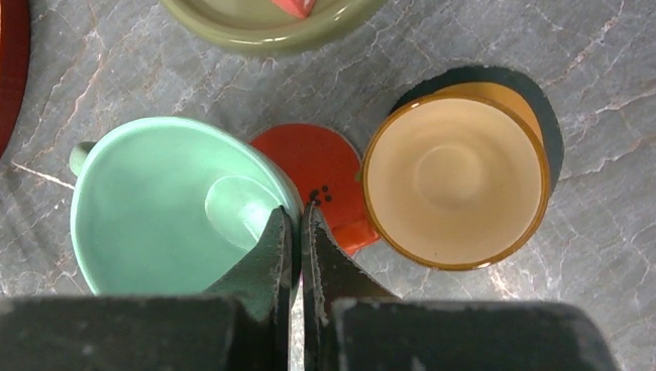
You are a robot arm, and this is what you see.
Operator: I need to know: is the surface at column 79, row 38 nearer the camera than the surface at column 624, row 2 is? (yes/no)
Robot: No
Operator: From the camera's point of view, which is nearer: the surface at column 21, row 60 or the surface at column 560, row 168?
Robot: surface at column 560, row 168
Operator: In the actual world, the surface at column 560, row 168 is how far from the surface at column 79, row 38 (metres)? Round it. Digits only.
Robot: 0.29
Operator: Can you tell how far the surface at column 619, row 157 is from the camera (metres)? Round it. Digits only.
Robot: 0.20
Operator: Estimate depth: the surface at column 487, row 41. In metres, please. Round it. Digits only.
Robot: 0.21
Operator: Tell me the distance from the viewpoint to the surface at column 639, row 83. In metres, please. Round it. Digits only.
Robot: 0.19
